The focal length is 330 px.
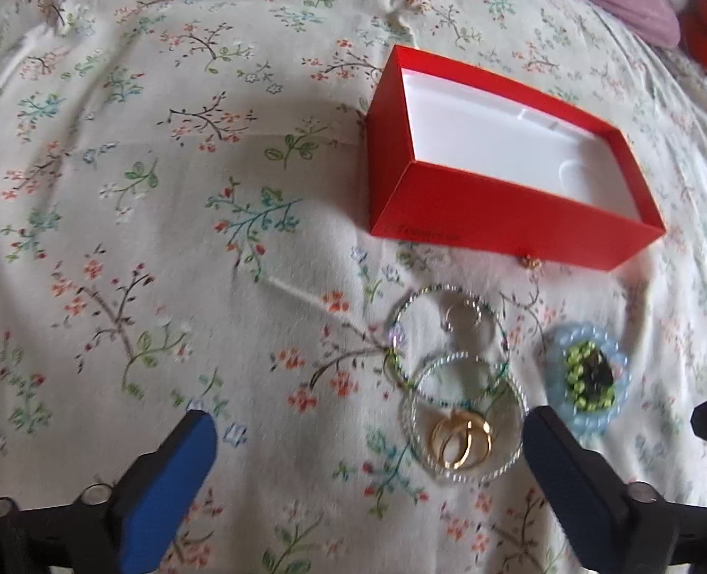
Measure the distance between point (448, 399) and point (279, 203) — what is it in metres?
0.125

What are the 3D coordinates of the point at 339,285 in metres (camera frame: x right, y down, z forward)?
(-0.007, 0.000, 0.178)

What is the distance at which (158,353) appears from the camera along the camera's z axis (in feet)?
0.488

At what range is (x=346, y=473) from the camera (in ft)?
0.481

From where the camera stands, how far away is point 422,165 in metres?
0.150

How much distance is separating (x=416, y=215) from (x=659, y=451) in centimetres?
22.5

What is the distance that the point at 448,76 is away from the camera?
0.660 feet

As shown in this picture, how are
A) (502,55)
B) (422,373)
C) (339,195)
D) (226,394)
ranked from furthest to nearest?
1. (502,55)
2. (339,195)
3. (422,373)
4. (226,394)

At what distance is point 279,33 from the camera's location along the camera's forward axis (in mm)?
241

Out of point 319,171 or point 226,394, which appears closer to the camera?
point 226,394

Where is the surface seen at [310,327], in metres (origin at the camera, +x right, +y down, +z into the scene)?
(-0.019, 0.018, 0.169)

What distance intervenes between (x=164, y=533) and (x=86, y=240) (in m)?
0.152

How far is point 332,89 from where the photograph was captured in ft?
0.750

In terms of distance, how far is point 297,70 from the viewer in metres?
0.230

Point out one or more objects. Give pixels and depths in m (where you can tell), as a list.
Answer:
- twisted silver bangle (467, 419)
- red box (504, 214): 0.179 m
- floral sheet (159, 204): 0.177 m

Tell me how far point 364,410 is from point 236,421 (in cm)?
5.4

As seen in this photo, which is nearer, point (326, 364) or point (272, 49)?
point (326, 364)

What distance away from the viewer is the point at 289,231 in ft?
0.598
